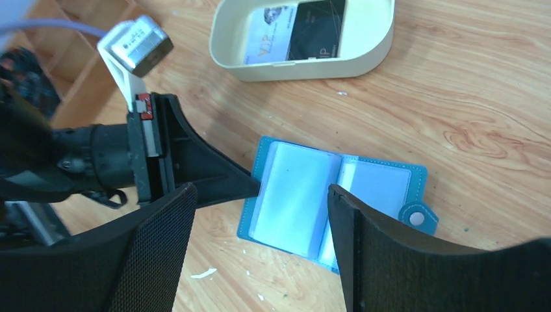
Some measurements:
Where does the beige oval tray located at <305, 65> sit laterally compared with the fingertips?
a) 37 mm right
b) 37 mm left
a)
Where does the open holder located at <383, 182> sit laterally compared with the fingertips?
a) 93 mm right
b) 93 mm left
a)
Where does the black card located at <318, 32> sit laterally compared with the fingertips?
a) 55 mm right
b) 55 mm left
a)
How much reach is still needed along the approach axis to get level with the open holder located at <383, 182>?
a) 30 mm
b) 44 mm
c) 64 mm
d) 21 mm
b)
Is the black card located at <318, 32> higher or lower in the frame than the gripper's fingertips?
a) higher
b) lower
a)
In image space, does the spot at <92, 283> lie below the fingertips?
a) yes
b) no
a)
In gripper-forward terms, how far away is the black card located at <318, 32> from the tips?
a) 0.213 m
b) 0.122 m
a)
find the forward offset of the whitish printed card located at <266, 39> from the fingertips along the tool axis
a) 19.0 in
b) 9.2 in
b)
